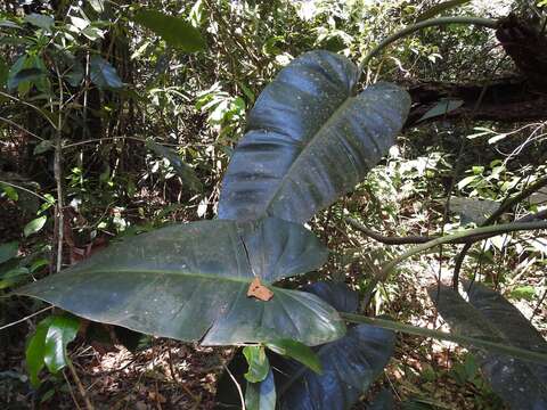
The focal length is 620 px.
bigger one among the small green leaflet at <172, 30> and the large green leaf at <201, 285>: the large green leaf
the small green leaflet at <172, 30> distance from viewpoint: 1.29 m
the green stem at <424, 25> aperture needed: 0.01 m
